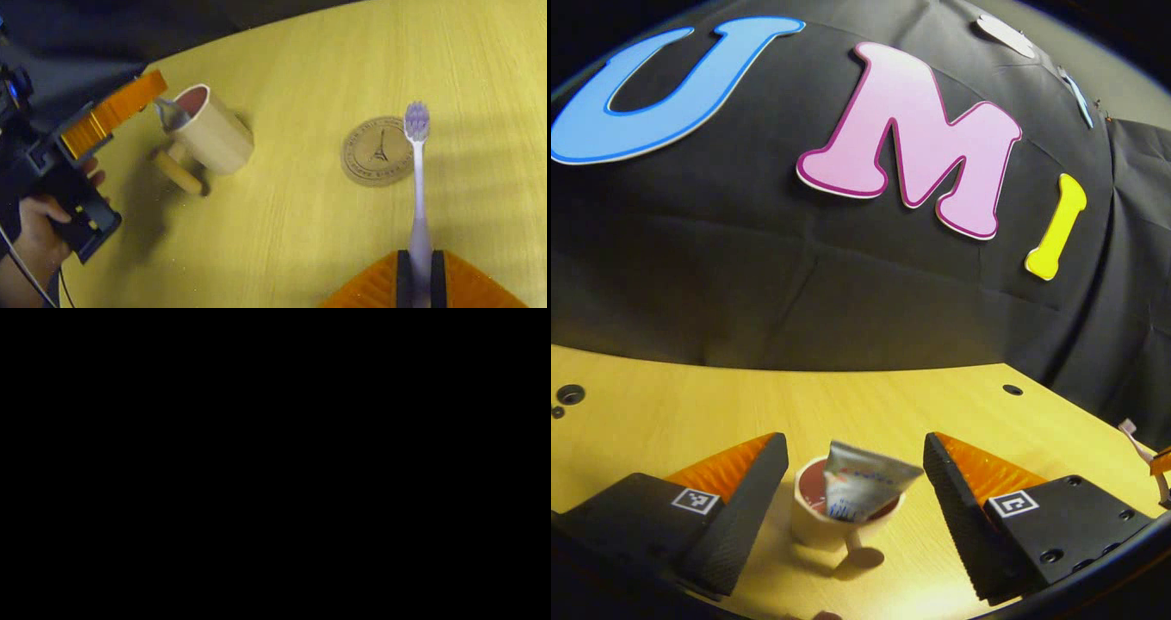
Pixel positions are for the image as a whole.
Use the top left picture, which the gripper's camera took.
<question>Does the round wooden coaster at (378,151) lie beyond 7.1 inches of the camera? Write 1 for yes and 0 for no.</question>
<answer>1</answer>
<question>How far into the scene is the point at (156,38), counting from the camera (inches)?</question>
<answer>That's 26.9 inches.</answer>
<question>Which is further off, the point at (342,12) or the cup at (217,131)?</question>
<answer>The point at (342,12), it's more distant.</answer>
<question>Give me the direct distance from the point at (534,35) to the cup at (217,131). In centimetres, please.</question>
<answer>About 42.8 centimetres, straight-line.</answer>
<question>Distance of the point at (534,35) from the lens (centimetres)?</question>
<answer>Depth: 29.8 centimetres.</answer>
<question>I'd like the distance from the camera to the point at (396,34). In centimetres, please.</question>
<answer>Close to 43.1 centimetres.</answer>
